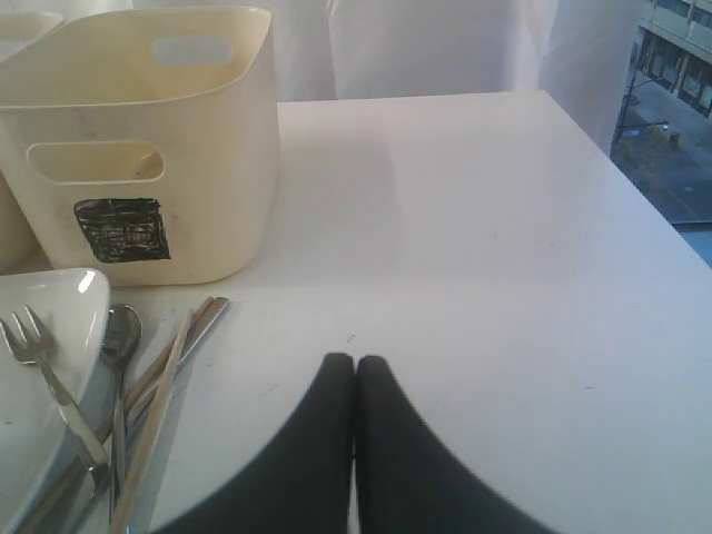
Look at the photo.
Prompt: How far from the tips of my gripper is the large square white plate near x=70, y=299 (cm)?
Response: My estimate: 29.4 cm.

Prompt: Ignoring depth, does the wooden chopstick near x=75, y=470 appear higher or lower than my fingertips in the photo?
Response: In the photo, the wooden chopstick near x=75, y=470 appears lower than the fingertips.

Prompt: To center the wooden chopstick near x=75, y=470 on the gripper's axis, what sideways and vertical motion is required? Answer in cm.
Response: The sideways and vertical offset from the gripper's axis to the wooden chopstick near x=75, y=470 is 13.6 cm to the left and 12.7 cm down.

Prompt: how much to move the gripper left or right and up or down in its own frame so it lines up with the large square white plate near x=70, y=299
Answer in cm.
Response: The alignment correction needed for the large square white plate near x=70, y=299 in the tool frame is 17.8 cm to the left and 8.4 cm down.

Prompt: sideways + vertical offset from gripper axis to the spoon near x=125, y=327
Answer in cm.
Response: To line the gripper up with the spoon near x=125, y=327 in its own frame, it should move 14.3 cm to the left and 10.0 cm down.

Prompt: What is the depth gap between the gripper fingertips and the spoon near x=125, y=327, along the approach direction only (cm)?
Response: The spoon near x=125, y=327 is 21.0 cm ahead.

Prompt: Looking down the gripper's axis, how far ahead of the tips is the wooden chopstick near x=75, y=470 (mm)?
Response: Something like 117 mm.

